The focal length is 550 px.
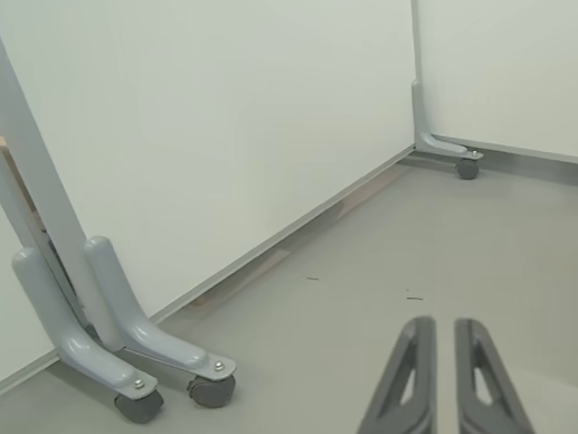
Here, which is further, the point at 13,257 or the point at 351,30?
the point at 351,30

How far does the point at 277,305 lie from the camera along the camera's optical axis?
925mm

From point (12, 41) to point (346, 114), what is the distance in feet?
2.05

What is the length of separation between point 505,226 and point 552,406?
0.49 metres

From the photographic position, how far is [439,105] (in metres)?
1.34

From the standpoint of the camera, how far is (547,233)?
1.02 meters

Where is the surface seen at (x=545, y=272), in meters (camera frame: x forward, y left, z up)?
(0.910, -0.455, -0.096)

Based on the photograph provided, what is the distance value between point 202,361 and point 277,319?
0.15 meters

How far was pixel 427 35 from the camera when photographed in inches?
50.51

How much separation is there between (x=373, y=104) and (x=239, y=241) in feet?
1.49

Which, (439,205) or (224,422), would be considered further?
(439,205)

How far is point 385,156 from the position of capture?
4.342ft

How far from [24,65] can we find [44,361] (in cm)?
41.3

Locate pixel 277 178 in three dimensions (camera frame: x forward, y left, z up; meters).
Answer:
(1.086, 0.015, 0.071)

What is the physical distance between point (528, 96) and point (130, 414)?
0.99m

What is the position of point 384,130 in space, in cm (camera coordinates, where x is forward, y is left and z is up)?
(130.1, -22.4, 20.4)

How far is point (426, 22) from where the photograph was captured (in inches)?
50.18

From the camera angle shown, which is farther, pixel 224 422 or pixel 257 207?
pixel 257 207

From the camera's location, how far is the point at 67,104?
800 mm

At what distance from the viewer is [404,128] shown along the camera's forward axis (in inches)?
53.65

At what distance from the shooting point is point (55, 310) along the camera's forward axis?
0.87 m
